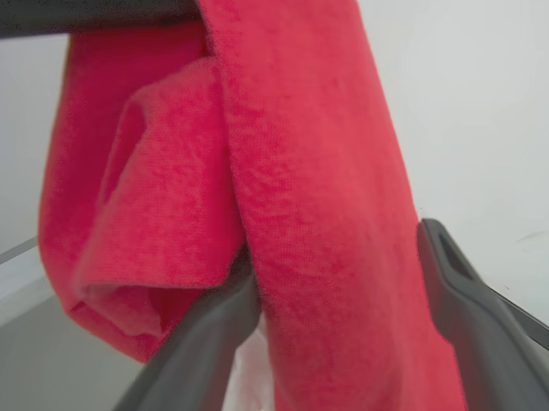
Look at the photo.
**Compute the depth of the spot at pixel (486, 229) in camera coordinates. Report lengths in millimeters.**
I'd estimate 537 mm.

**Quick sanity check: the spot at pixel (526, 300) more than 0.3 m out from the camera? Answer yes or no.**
Yes.

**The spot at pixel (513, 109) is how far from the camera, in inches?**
The spot at pixel (513, 109) sits about 17.4 in away.

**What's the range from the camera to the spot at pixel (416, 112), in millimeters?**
550 mm or so.

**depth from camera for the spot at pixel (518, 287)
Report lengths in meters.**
The camera is 0.524 m from the spot at pixel (518, 287).

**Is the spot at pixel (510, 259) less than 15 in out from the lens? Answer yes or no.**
No.

